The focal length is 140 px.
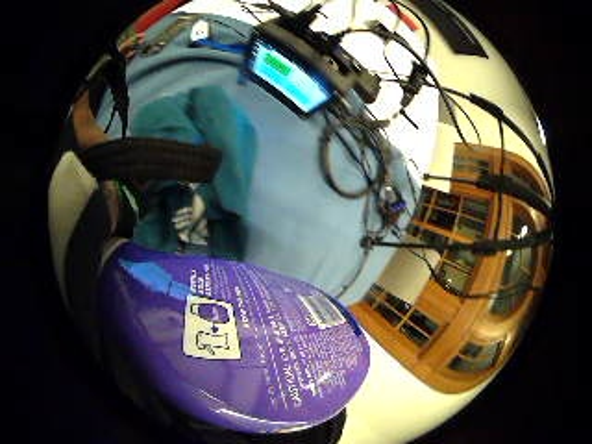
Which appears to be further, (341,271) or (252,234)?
(341,271)

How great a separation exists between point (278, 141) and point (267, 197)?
3.34 inches

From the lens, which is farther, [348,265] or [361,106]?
[348,265]

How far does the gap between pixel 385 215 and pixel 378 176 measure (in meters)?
0.104

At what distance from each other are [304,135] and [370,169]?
148 millimetres

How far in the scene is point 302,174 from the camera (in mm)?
216

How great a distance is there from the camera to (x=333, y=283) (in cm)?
30.9

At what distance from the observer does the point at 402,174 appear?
0.979ft

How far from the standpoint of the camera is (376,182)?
26.6 centimetres

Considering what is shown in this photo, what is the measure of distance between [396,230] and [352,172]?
26.9 cm

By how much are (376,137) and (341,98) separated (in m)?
0.101

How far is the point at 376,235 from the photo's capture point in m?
0.324

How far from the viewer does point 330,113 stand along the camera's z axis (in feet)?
0.661

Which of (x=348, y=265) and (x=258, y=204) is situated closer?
(x=258, y=204)

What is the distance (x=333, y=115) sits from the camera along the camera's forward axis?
0.202 m

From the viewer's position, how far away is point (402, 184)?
1.009 ft

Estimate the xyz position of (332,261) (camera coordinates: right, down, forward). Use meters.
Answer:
(0.068, 0.103, 0.286)

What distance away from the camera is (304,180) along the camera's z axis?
8.65 inches

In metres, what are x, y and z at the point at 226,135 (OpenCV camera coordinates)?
(-0.081, -0.085, 0.129)

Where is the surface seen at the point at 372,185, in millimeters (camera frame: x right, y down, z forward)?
(148, -57, 264)

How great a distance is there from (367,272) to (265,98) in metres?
0.473
